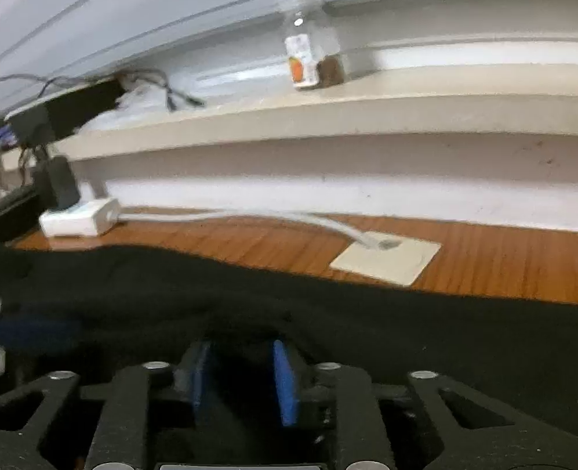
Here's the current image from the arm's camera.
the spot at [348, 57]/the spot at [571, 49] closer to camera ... spot at [571, 49]
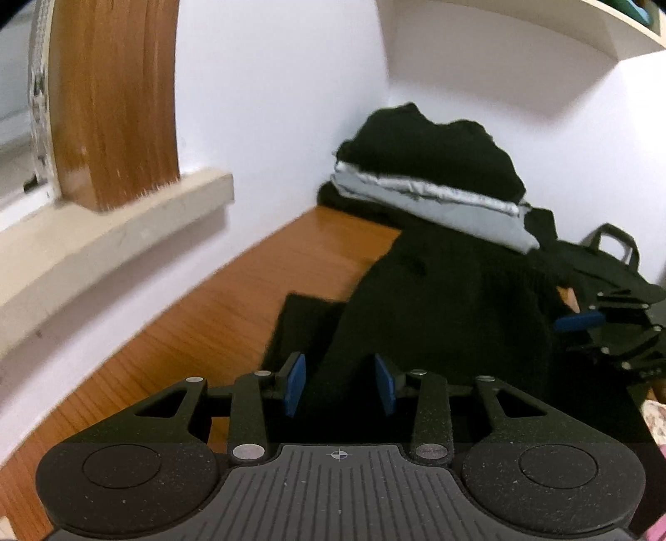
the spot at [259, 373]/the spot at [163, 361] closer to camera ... spot at [259, 373]
